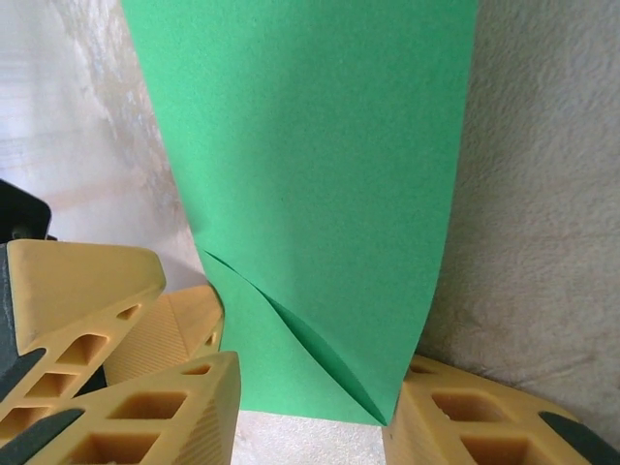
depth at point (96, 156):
0.213 m.
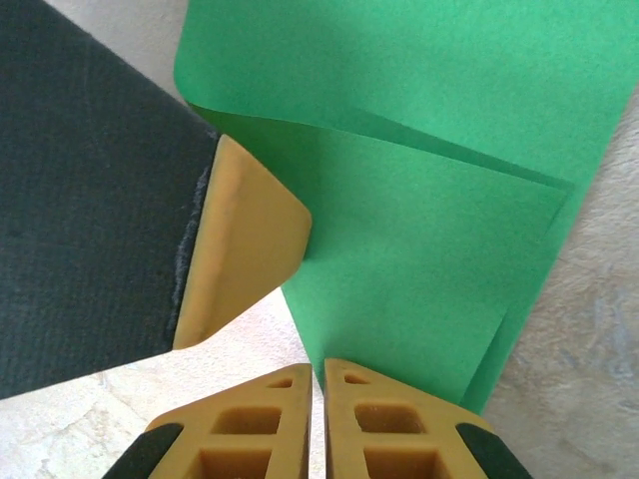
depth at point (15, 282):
0.050 m.
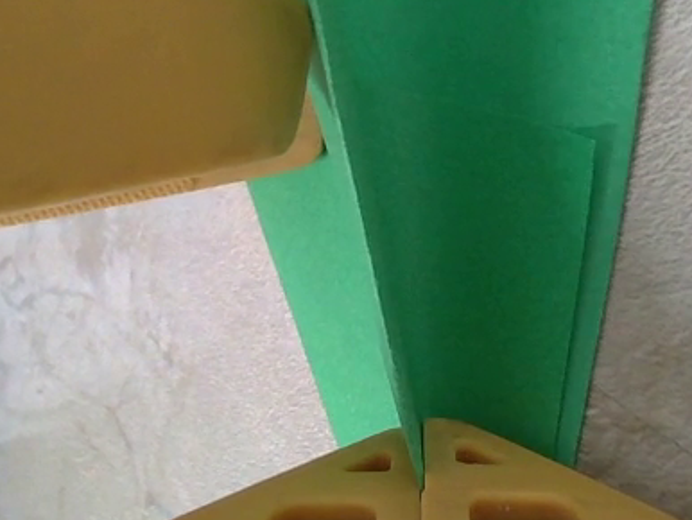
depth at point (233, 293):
0.146 m.
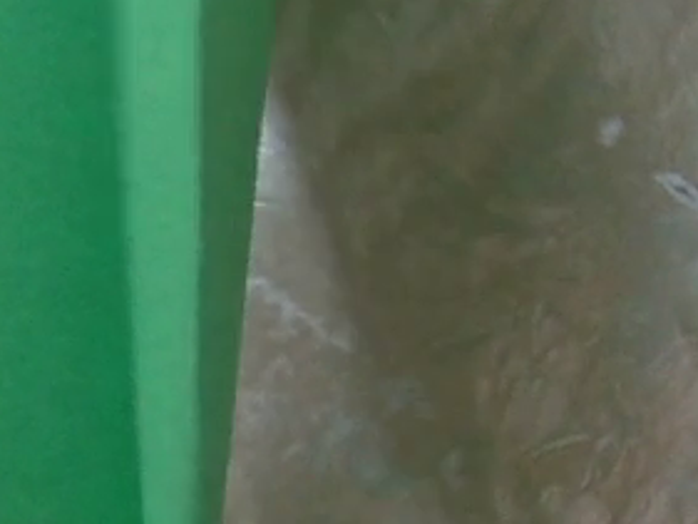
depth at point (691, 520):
0.095 m.
